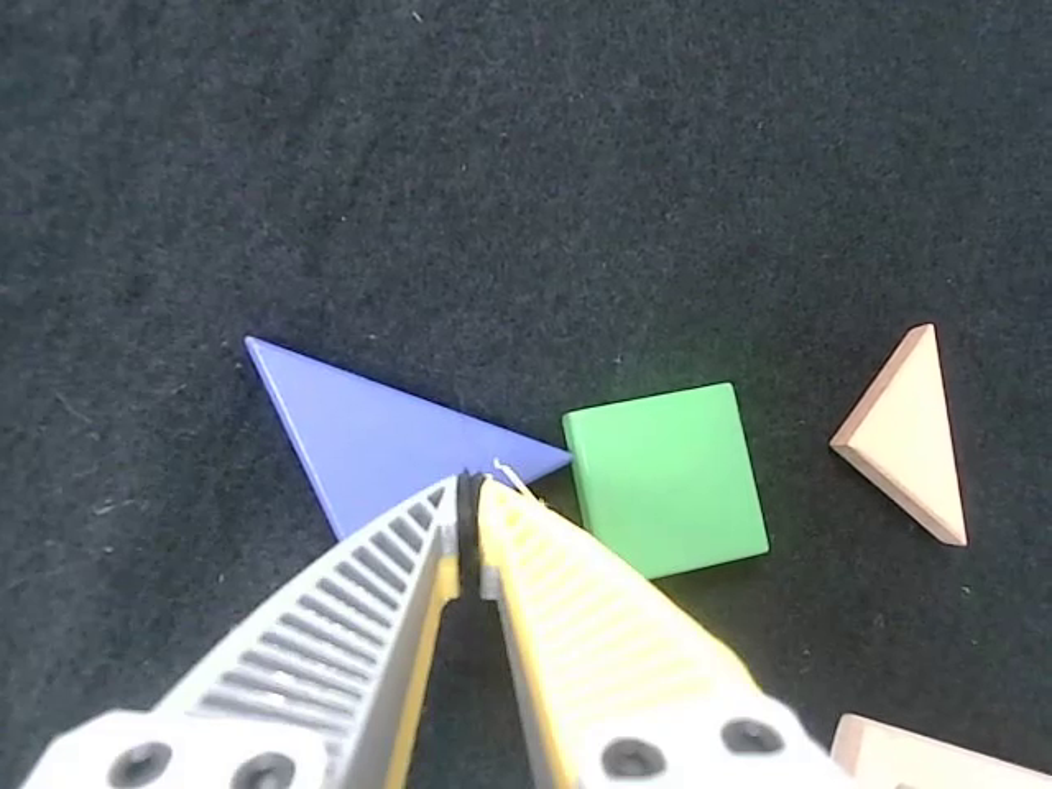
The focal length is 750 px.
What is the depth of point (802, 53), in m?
0.17
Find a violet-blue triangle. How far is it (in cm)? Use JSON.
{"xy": [372, 438], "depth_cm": 14.0}
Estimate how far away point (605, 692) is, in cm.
8.3
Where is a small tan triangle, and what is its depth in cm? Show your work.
Position in the image: (913, 438)
Endpoints: (836, 451), (950, 433)
Apparent span = √((950 - 836)² + (451 - 433)²) = 115 px
Physical span ≈ 2.5 cm
Distance from the camera = focal length × physical span / apparent span = 750 × 2.5 / 115 = 16.3 cm
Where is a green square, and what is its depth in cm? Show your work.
Position in the image: (666, 479)
Endpoints: (647, 396), (684, 573)
Apparent span = √((684 - 647)² + (573 - 396)²) = 181 px
Physical span ≈ 3.5 cm
Distance from the camera = focal length × physical span / apparent span = 750 × 3.5 / 181 = 14.5 cm
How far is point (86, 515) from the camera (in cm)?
13.7
